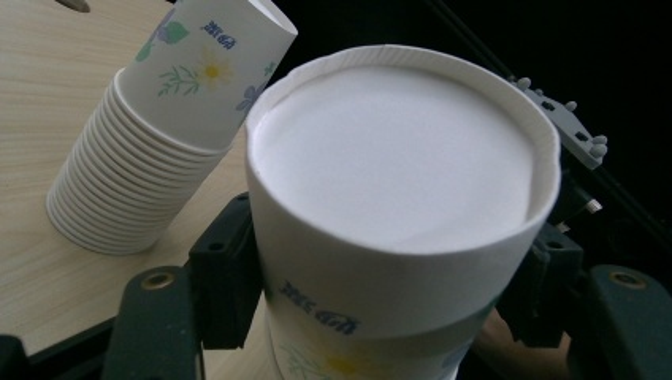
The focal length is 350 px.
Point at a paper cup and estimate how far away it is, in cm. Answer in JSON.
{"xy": [404, 148], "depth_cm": 6.7}
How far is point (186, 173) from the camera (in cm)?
19.6
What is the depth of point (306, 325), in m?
0.068
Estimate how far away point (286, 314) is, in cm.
7.2
